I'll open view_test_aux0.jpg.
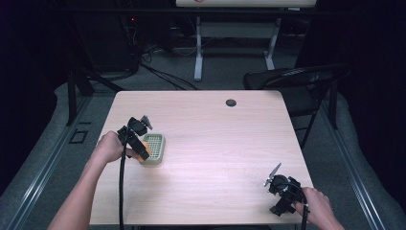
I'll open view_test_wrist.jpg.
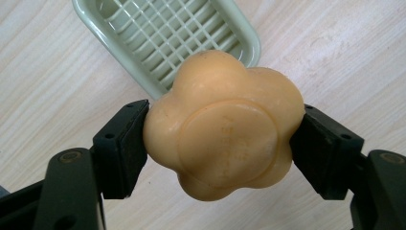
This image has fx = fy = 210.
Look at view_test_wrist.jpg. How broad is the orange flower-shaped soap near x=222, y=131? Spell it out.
sixty-two millimetres

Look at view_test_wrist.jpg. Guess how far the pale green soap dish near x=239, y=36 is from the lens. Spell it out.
one hundred fifty-eight millimetres

